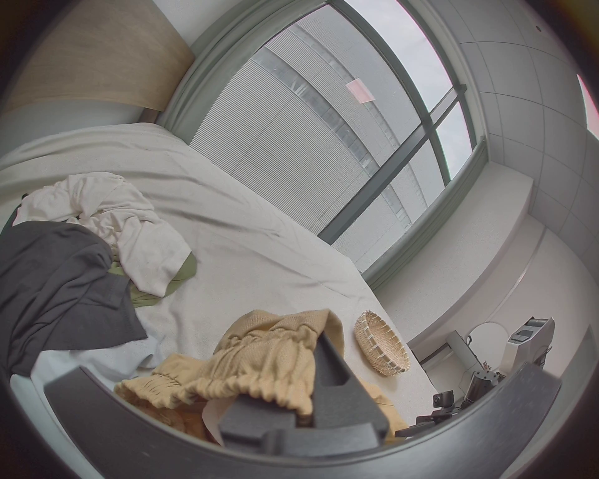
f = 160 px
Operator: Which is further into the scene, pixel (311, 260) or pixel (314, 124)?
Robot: pixel (314, 124)
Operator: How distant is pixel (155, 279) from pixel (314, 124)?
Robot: approximately 127.1 cm
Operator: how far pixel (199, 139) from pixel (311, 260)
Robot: approximately 106.7 cm
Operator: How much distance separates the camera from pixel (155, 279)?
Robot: approximately 19.5 cm
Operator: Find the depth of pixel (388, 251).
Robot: approximately 168.6 cm
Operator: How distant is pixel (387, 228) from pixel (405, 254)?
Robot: approximately 43.7 cm
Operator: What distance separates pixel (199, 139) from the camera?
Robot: approximately 87.5 cm
